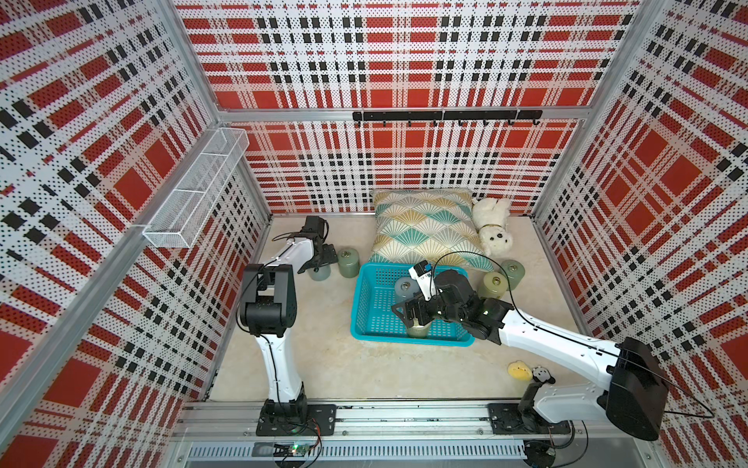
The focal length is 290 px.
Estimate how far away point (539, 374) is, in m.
0.805
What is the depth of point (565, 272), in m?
1.092
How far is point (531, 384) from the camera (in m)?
0.694
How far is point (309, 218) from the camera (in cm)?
84.6
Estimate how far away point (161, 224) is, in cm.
66.4
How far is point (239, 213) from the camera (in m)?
1.081
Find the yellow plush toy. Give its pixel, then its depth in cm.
(518, 369), 81.1 cm
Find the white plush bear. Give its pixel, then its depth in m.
(491, 217), 1.103 m
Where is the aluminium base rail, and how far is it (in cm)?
(353, 417), 76.8 cm
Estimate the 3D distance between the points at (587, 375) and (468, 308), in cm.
22.1
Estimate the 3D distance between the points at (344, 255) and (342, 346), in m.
0.294
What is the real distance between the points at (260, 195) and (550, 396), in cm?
118.4
